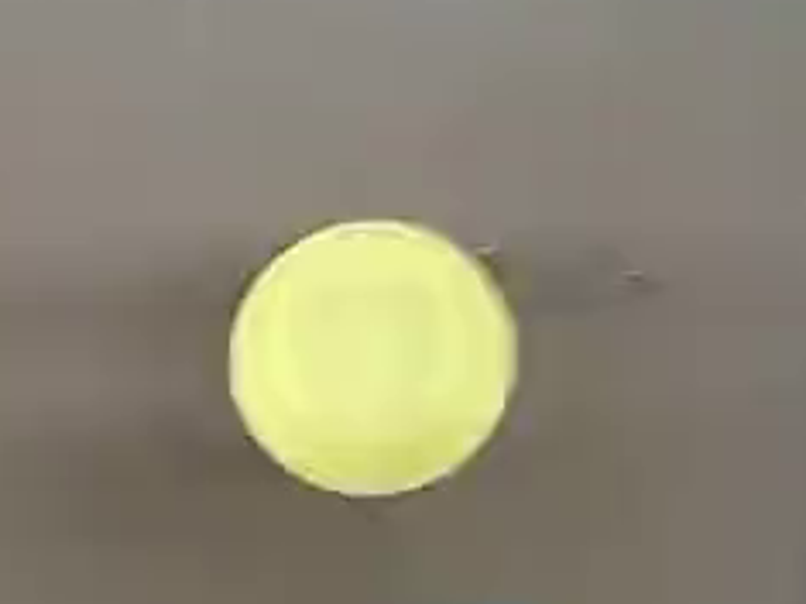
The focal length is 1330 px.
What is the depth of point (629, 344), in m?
0.61
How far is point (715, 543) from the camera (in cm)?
62.4
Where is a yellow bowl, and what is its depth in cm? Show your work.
Pixel: (375, 334)
Edges: (231, 358), (516, 358)
Size in the image = 516 - 231 = 285 px
Real size ≈ 12.2 cm
Distance = focal length * real size / size in the image = 1330 * 12.2 / 285 = 56.9 cm
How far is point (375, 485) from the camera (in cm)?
57.4
